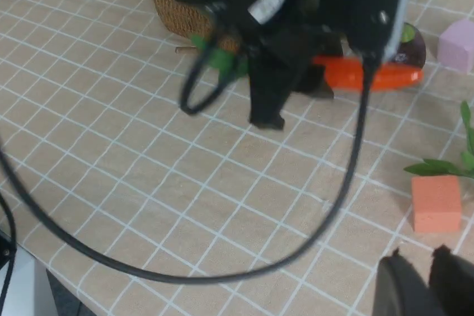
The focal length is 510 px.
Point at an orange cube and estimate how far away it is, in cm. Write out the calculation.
Location: (434, 189)
Edges: (435, 176), (438, 232)
Size in pixels = √((438 - 435)² + (232 - 176)²) = 56 px
True size ≈ 4.8 cm
Depth = focal length × true size / size in pixels = 510 × 4.8 / 56 = 43.7 cm
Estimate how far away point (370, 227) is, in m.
0.46
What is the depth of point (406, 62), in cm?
51.0
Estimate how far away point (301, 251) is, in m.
0.46
